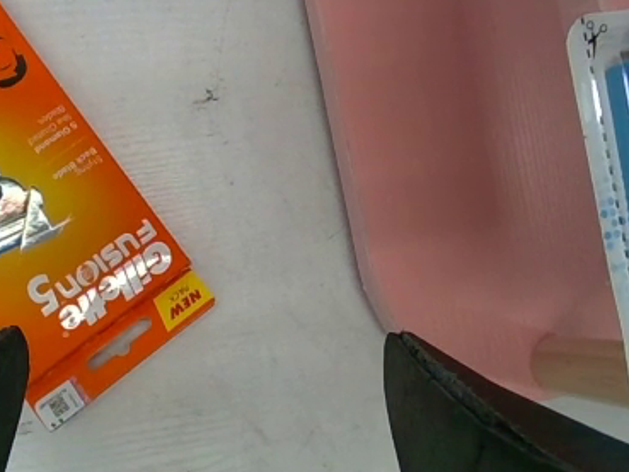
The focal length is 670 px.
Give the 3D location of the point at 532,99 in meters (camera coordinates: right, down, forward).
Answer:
(0.114, -0.072, 0.374)

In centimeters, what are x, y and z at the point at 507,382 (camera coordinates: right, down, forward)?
(9.8, 7.6, 35.5)

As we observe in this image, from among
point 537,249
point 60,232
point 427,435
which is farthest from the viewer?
point 537,249

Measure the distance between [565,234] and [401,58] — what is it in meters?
0.128

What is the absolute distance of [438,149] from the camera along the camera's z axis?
13.91 inches

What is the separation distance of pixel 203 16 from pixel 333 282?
0.501ft

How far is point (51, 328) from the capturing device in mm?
286

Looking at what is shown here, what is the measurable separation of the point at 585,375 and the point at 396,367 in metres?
0.213

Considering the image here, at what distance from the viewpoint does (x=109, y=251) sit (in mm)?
297

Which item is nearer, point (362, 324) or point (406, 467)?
point (406, 467)

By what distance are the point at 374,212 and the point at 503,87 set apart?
100 millimetres

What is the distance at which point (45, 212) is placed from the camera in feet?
0.950

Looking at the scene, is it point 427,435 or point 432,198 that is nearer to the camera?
point 427,435

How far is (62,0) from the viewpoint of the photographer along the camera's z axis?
0.321m

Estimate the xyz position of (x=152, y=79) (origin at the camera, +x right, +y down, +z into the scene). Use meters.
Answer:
(-0.081, -0.079, 0.333)

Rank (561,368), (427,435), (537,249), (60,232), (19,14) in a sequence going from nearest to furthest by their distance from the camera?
(427,435)
(60,232)
(19,14)
(561,368)
(537,249)

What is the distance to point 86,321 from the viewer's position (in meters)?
0.291

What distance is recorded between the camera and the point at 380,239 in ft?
1.113

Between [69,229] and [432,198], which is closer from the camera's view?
[69,229]

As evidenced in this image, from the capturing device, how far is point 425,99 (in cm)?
35.3

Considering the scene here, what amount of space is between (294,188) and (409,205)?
5.9 cm

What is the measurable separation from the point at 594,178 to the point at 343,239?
19.0 cm

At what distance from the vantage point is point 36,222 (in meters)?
0.288
